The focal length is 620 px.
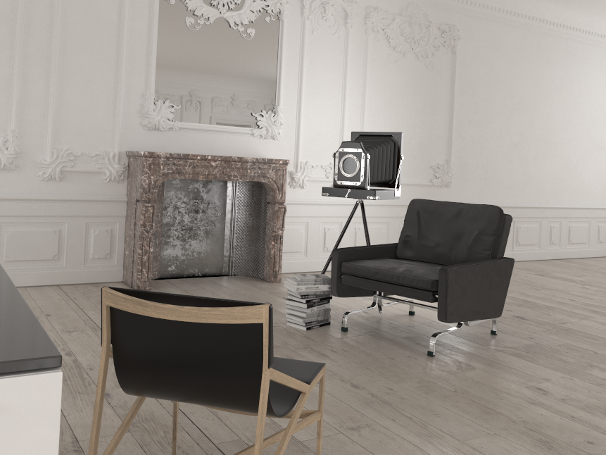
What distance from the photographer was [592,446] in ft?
9.47

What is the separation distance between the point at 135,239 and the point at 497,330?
3.18 meters

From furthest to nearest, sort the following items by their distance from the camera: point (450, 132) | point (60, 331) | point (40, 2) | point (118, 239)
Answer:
point (450, 132) → point (118, 239) → point (40, 2) → point (60, 331)

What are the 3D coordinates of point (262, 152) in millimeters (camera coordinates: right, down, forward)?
(-436, -800, 6597)

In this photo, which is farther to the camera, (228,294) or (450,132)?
(450,132)

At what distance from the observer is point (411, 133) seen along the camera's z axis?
7.65 m

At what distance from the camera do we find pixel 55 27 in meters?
5.35

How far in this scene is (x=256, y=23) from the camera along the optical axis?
639 cm

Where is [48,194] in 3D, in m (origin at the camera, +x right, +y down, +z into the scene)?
(-2.27, -0.30, 5.52)

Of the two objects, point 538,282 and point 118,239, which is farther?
point 538,282

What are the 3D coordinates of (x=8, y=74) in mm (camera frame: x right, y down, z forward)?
(-2532, -1313, 5234)

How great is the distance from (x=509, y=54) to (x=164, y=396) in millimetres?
7736

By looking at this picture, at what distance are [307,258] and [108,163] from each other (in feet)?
8.02

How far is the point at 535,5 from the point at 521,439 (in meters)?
7.28

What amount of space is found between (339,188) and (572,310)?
2.44m

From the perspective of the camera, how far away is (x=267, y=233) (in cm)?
636

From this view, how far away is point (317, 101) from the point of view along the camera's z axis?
6890mm

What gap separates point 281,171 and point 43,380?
538 centimetres

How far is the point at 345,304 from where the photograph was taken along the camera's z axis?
5.50 meters

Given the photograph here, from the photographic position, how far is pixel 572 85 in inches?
362

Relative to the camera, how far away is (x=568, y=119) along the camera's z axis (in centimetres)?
922

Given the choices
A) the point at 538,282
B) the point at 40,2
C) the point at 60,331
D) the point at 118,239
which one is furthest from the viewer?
the point at 538,282

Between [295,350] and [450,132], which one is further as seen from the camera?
[450,132]
